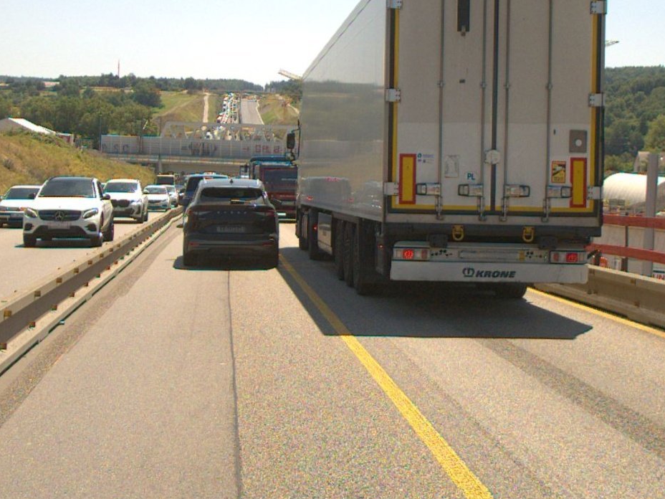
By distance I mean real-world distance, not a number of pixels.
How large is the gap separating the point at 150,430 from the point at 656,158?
85.0 ft

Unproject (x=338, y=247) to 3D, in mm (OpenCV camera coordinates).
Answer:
(94, -27, 19762)

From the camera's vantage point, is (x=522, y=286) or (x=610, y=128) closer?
(x=610, y=128)

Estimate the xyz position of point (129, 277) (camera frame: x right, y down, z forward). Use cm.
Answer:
(-332, 45, 1878)

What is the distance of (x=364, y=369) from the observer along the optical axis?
32.2ft

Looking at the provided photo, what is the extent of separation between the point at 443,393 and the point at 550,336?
12.6ft

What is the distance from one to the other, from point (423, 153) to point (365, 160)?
2.46 metres

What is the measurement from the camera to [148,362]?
9.87 m

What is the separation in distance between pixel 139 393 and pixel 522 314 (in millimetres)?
7047

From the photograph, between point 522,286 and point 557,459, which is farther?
point 522,286

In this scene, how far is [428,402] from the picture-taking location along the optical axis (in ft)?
27.5

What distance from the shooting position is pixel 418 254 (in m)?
13.4

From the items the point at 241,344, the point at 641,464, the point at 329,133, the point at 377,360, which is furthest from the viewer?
the point at 329,133

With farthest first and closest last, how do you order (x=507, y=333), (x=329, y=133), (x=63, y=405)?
(x=329, y=133)
(x=507, y=333)
(x=63, y=405)

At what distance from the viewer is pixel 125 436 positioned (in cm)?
705

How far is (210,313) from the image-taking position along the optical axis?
13865mm

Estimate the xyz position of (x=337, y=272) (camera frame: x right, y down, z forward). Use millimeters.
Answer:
(76, 393, 20612)

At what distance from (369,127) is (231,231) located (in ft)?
20.1

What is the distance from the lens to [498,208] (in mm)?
13351

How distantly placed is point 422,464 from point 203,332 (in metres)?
5.79

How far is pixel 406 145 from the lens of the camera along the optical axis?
1327 centimetres

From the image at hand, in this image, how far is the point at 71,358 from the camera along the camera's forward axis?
10110mm

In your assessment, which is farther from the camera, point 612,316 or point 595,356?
point 612,316
